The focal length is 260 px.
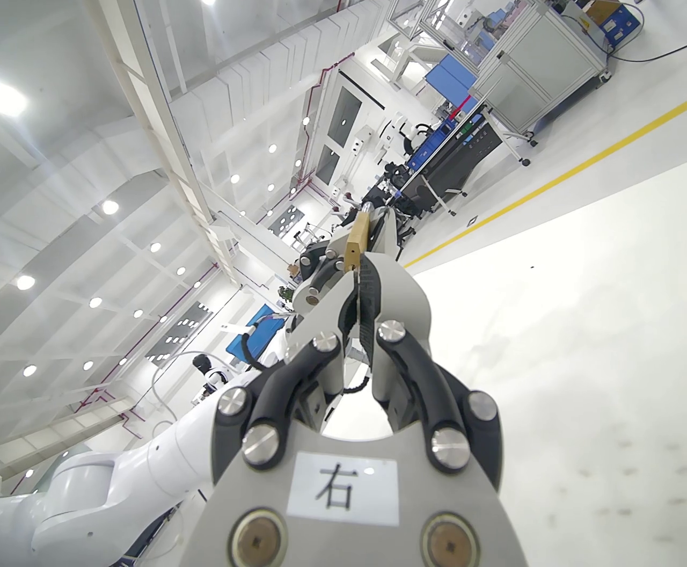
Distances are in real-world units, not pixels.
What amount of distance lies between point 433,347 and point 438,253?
2.53 meters

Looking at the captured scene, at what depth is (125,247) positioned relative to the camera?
3.54 metres

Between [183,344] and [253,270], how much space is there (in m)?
2.17

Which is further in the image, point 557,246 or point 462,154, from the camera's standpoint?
point 462,154

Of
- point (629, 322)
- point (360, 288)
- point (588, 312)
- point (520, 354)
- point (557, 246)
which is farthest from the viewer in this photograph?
point (557, 246)

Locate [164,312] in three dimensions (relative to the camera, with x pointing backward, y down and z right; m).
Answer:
(-5.375, 0.945, -3.962)

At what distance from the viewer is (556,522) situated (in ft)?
0.51

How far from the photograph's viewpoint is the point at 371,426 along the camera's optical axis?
0.44 meters

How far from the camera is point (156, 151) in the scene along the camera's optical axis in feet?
9.34

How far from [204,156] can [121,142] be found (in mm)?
1143

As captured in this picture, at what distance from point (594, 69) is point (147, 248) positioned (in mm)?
5703

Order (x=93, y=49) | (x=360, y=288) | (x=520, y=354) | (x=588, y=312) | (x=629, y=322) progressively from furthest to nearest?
(x=93, y=49), (x=520, y=354), (x=588, y=312), (x=629, y=322), (x=360, y=288)

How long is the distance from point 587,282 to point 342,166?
5.93 m

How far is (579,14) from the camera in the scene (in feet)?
6.21

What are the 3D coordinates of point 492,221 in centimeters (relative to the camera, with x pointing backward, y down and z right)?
(-213.7, -40.0, 121.7)

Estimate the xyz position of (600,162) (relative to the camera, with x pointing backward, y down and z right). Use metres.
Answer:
(-1.371, -0.603, 1.436)

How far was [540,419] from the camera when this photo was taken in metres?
0.21

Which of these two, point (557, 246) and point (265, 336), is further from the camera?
point (265, 336)

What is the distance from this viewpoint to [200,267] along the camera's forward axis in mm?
5701

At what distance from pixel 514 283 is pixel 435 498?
37.8cm

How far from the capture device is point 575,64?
75.03 inches

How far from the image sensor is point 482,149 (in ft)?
8.47

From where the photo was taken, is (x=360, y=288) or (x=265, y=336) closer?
(x=360, y=288)
